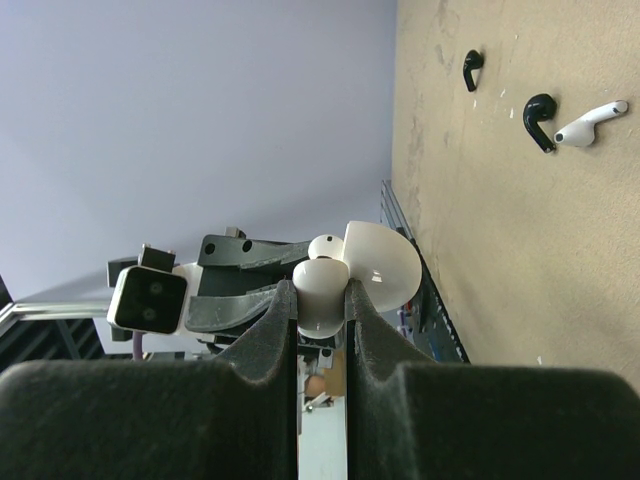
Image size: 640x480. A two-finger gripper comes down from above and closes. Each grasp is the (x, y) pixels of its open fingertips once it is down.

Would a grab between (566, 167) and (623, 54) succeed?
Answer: Yes

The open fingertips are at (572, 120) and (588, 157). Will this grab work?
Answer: Yes

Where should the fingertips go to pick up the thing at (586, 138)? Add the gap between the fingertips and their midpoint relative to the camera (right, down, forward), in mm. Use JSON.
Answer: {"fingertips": [[575, 104], [595, 161]], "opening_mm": 33, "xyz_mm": [125, -55, 187]}

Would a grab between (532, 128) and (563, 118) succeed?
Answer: Yes

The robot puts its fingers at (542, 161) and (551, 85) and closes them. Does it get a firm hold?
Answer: No

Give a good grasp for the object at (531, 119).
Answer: [[522, 102], [579, 98]]

